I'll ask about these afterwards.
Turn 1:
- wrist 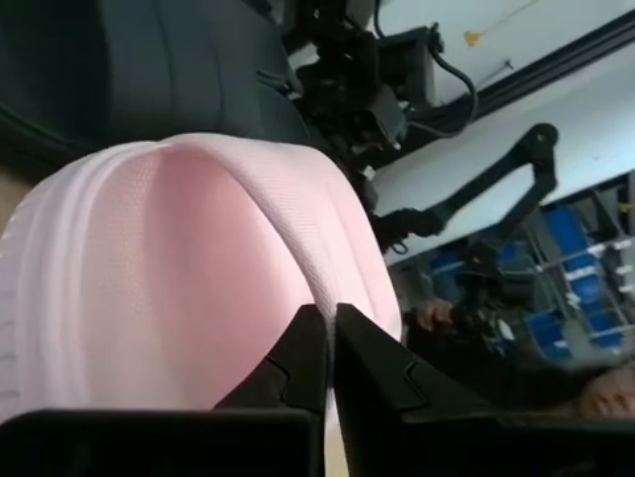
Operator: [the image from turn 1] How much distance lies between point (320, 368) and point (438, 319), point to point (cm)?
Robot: Best guess: 91.6 cm.
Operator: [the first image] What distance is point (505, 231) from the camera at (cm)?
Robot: Roughly 87.9 cm from the viewpoint.
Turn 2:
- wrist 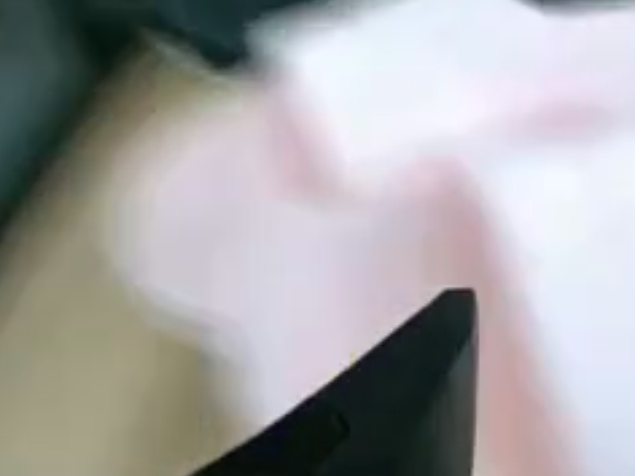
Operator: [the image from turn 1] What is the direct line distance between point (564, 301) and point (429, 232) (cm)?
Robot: I get 343.2 cm.
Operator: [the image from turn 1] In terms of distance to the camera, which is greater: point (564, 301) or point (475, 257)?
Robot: Point (564, 301) sits farther back.
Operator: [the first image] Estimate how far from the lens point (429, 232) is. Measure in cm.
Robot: Point (429, 232) sits about 93.8 cm away.
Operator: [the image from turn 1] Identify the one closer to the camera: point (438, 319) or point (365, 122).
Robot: Point (365, 122) is closest.
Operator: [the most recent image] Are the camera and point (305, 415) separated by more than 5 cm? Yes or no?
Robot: Yes
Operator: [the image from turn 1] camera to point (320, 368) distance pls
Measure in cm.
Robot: Its depth is about 6.8 cm.
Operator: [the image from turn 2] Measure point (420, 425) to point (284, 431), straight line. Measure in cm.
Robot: The distance is about 1.1 cm.
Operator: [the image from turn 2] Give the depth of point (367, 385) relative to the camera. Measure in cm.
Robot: 7.9 cm.
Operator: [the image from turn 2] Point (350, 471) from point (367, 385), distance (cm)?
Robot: Just about 1.5 cm.
